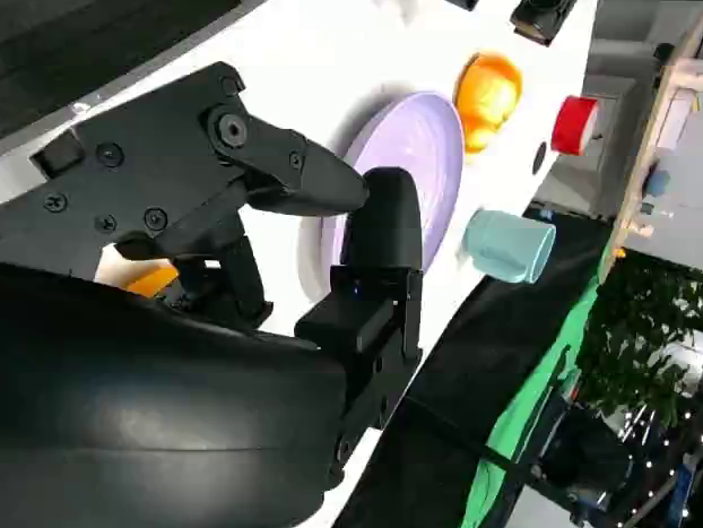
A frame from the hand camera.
- Measure the straight-line distance from the teal mug at [504, 243] to the purple plate at [426, 150]. In centimetres, please.
- Estimated: 20.7 cm.
- Check whether the distance from the camera to the purple plate at [426, 150] is below 20 cm. Answer yes or no.
- No
- Determine whether the teal mug at [504, 243] is positioned at a distance of less than 32 cm from the camera. Answer yes or no.
- No
- What is the distance between the camera and the spot at [14, 17]? In centimetres, please.
- About 71.4 cm from the camera.
- How far do you reckon the spot at [512, 257] is from the spot at [613, 161]? In centimetres, please.
- Close to 193.8 cm.
- Compute the depth of the spot at [512, 257] in camera coordinates. In centimetres, please.
- It's roughly 53.7 cm from the lens.
